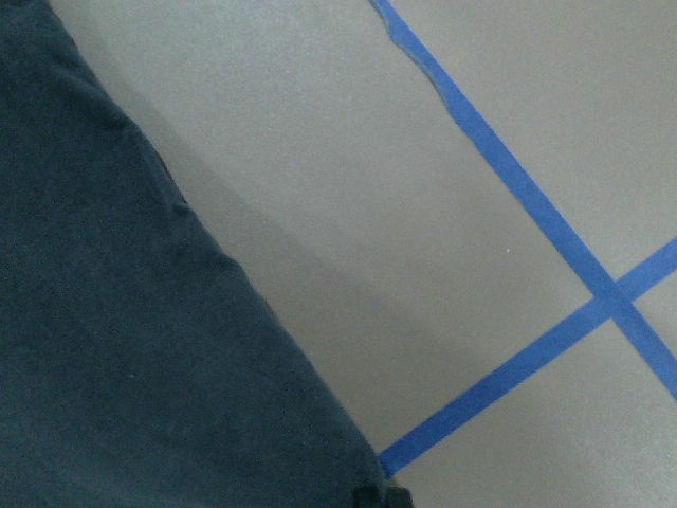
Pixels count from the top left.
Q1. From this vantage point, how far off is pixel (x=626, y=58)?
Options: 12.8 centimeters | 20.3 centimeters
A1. 20.3 centimeters

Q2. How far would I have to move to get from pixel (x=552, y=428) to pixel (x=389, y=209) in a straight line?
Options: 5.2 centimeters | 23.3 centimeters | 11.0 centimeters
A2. 11.0 centimeters

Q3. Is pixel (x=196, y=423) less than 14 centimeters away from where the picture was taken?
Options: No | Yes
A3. No

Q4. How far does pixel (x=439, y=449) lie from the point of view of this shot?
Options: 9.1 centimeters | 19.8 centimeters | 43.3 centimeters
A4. 19.8 centimeters

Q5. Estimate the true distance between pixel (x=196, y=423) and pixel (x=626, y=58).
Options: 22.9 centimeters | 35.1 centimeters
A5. 22.9 centimeters

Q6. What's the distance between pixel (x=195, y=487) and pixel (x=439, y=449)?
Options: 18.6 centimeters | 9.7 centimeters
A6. 9.7 centimeters

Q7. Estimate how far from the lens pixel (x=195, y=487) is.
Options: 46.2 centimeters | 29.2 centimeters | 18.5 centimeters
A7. 18.5 centimeters

